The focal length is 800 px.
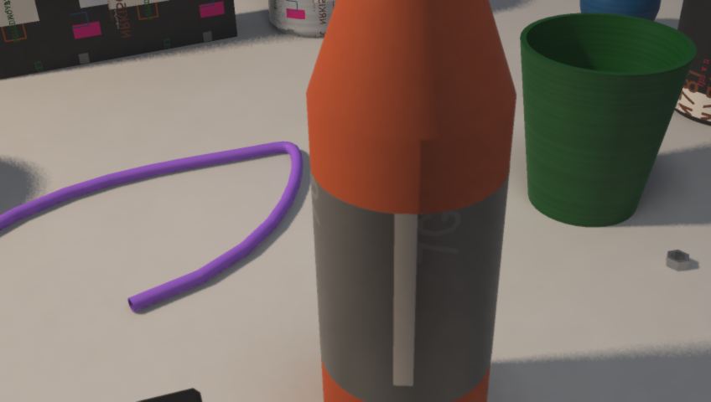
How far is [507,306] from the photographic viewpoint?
360 millimetres

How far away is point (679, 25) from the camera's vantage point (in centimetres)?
50.6

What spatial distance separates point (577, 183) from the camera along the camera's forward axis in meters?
0.397

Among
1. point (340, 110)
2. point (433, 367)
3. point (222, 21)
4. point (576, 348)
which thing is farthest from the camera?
point (222, 21)

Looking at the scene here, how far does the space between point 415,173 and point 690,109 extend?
35.9cm

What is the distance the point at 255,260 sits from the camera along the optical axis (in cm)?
39.4

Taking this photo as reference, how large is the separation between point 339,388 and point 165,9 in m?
0.433

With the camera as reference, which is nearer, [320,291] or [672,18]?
[320,291]

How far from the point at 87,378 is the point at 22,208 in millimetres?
138

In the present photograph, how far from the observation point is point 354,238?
227 millimetres

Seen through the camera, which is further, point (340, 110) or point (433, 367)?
point (433, 367)

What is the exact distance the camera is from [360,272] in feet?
0.762

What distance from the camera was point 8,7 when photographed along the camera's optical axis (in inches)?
22.35

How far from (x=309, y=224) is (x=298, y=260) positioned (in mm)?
31

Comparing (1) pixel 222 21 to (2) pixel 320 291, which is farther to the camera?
(1) pixel 222 21

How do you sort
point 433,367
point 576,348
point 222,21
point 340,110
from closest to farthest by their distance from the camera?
point 340,110 < point 433,367 < point 576,348 < point 222,21

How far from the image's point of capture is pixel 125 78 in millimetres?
587

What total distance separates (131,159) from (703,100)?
0.354 meters

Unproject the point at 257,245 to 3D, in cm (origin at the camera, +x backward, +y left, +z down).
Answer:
(-40.2, 4.9, 2.3)

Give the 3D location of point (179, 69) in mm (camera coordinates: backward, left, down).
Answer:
(-599, 132, -99)

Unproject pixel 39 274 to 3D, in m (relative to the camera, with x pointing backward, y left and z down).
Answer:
(-0.387, 0.153, 0.036)

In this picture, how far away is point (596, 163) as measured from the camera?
386 millimetres

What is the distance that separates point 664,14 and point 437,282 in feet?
1.775
